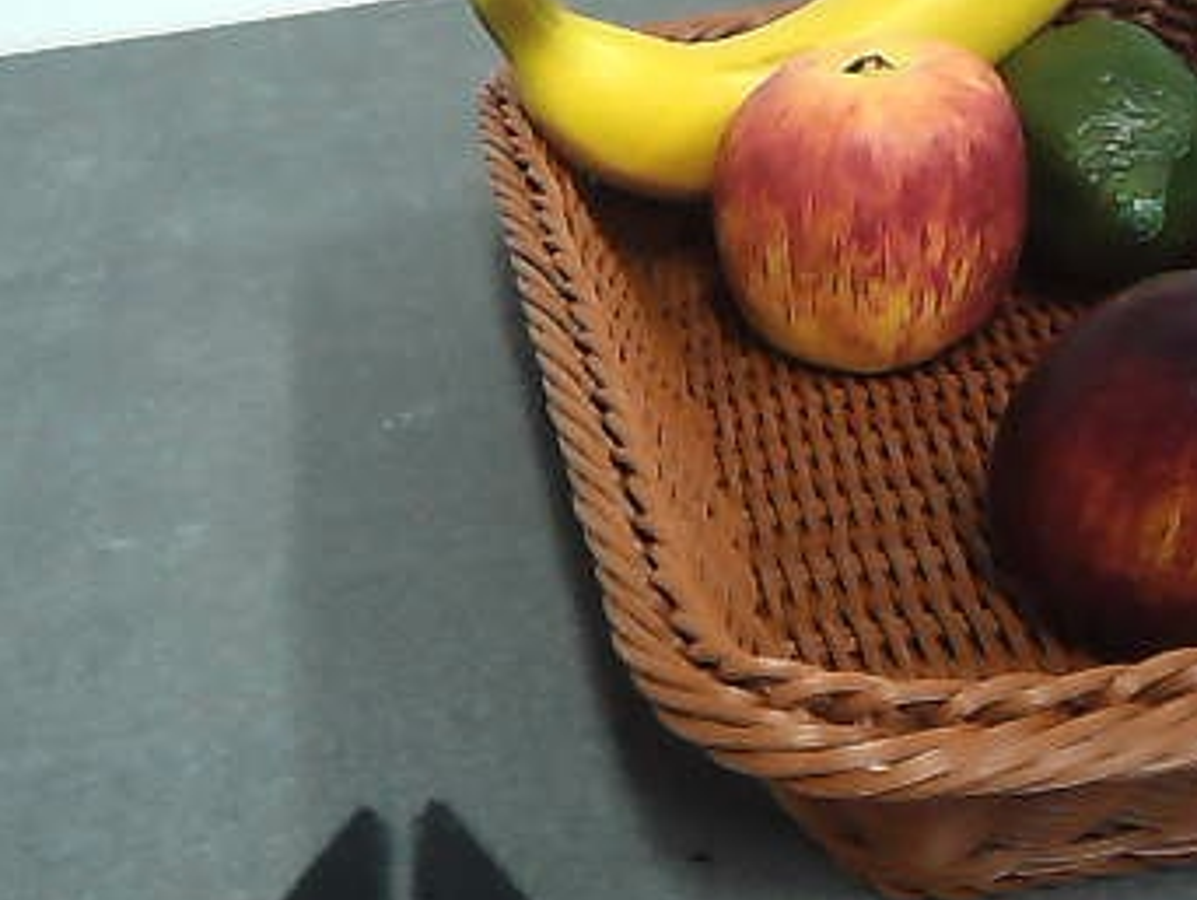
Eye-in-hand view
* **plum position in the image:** (x=1191, y=457)
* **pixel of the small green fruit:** (x=1118, y=145)
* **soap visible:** No.
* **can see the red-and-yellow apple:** Yes.
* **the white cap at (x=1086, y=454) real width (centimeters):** No white cap visible.
